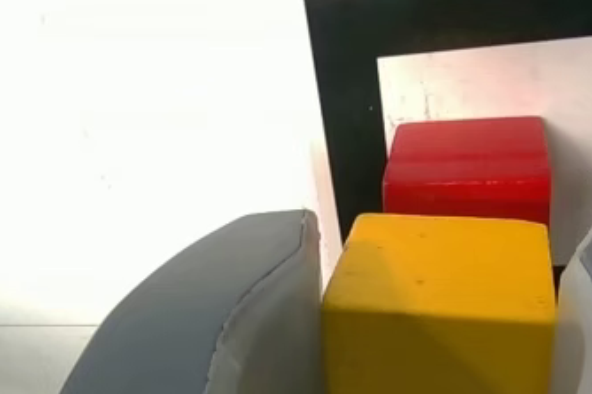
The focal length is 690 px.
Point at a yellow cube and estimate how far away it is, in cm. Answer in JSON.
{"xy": [436, 343], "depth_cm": 11.1}
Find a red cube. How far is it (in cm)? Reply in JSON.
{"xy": [468, 169], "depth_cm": 16.5}
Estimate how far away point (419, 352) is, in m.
0.113
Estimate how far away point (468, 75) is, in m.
0.189
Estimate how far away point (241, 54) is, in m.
0.198
